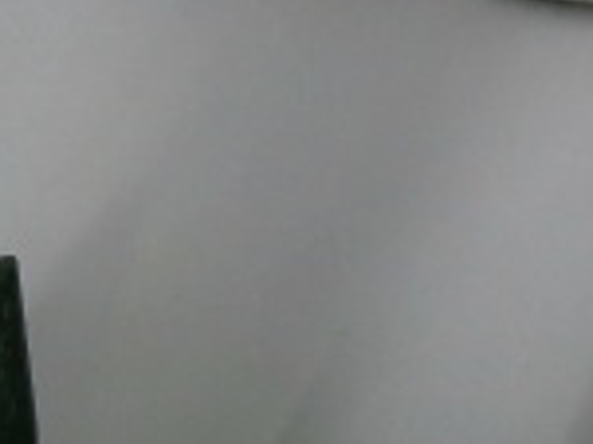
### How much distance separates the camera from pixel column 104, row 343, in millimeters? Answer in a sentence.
The camera is 144 mm from pixel column 104, row 343.

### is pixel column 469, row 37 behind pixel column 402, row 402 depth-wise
yes

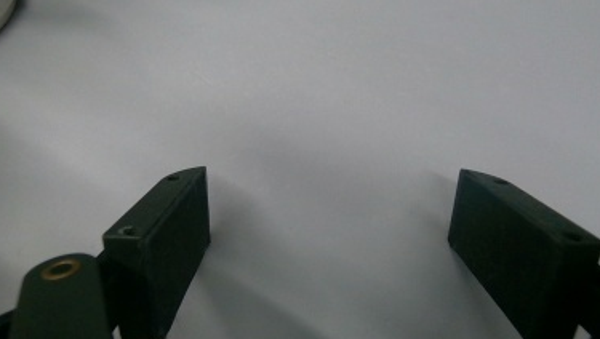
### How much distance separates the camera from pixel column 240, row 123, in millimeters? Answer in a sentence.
The camera is 124 mm from pixel column 240, row 123.

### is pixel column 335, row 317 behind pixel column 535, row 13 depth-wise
no

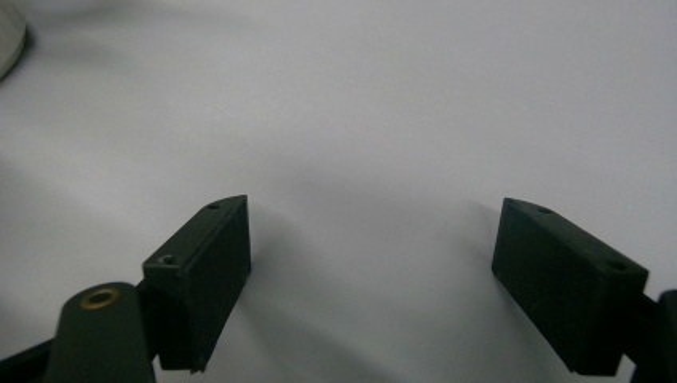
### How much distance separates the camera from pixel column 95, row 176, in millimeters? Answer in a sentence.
The camera is 119 mm from pixel column 95, row 176.

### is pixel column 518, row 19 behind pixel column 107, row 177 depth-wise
yes

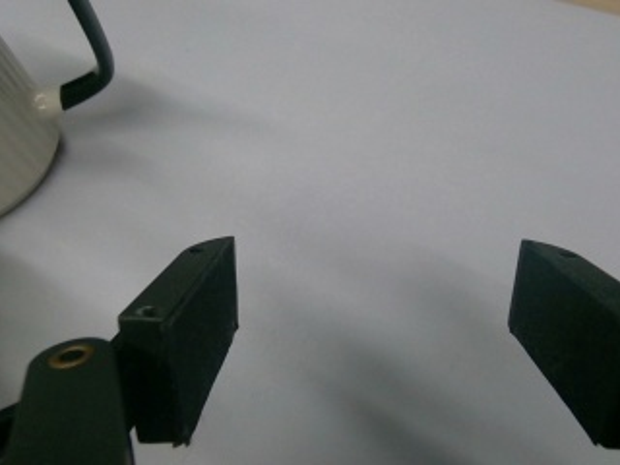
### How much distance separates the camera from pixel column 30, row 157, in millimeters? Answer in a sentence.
The camera is 171 mm from pixel column 30, row 157.

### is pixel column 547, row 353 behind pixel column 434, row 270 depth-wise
no

